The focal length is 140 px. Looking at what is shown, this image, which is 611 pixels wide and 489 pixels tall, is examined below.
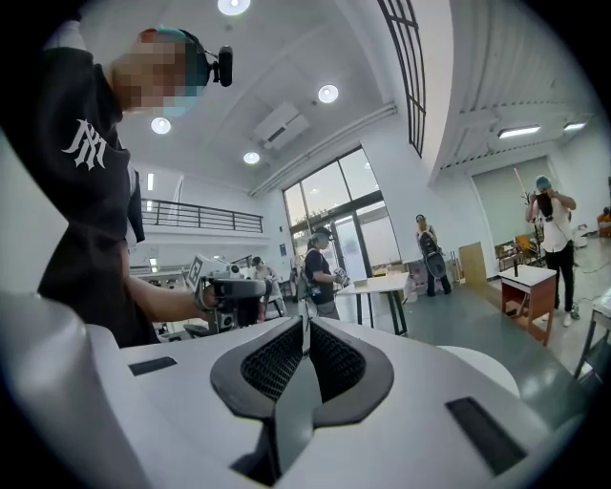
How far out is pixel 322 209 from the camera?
460.1 centimetres

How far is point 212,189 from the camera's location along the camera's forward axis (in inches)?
168.71

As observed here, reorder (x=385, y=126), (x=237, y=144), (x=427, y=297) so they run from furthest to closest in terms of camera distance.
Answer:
(x=237, y=144)
(x=385, y=126)
(x=427, y=297)

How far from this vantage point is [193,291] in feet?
0.792

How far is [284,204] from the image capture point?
17.608 ft

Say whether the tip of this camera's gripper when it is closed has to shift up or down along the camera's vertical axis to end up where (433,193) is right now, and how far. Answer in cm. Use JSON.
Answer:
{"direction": "up", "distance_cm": 134.0}

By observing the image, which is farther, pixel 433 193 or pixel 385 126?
pixel 385 126

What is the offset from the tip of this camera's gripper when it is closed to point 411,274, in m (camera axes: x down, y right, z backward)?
(0.525, 2.226, -2.516)

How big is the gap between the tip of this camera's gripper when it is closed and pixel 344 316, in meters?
2.794

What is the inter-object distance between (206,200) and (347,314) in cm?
518.3

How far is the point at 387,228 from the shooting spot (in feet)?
11.839

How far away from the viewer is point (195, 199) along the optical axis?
12.448ft

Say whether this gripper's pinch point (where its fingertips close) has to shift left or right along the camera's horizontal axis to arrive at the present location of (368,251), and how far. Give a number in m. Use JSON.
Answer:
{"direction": "right", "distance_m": 1.750}

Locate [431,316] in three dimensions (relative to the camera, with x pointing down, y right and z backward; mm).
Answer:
(960, 1734, -1506)

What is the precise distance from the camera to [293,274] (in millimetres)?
4833

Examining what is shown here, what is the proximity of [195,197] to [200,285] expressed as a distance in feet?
16.929

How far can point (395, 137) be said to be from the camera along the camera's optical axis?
303.2cm

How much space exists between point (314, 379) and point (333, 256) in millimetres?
3564

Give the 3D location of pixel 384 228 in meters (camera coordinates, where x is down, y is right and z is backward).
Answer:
(-0.500, 2.127, -3.655)

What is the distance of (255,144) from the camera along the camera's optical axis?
415.8 cm

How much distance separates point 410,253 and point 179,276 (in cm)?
589.4

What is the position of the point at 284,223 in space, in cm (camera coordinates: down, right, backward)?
(-83.7, -80.6, -516.9)

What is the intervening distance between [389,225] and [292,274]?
3370 millimetres

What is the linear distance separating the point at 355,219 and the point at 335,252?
1173 millimetres

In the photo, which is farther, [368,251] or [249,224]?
[249,224]

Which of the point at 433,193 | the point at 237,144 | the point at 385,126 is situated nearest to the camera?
the point at 433,193
